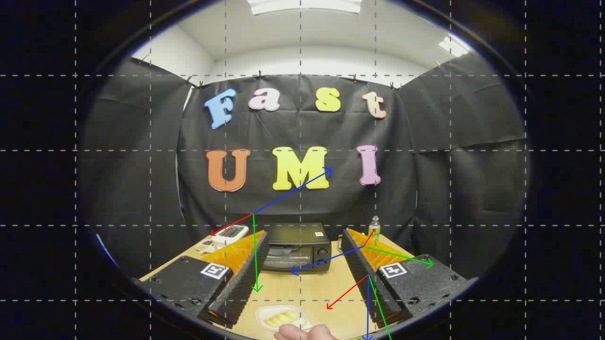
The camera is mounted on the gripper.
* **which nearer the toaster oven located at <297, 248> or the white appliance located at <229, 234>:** toaster oven
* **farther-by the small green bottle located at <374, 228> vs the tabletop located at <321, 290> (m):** 0.27
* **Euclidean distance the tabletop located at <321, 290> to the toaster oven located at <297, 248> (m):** 0.21
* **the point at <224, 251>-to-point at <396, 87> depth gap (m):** 0.90
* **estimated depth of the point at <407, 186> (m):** 0.95
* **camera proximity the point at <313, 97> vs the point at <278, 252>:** point at <278, 252>
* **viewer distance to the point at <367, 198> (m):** 0.96
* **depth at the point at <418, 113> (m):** 0.85
